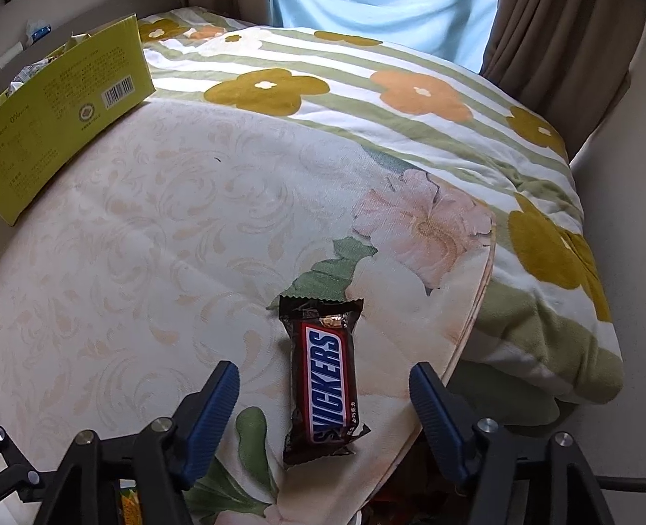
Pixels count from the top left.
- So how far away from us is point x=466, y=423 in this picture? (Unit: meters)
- 0.069 m
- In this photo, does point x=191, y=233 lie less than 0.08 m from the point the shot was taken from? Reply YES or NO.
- NO
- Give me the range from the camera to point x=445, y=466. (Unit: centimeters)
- 6.4 cm
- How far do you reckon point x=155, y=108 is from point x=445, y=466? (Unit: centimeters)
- 39.0 cm
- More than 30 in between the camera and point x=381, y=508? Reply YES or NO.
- NO
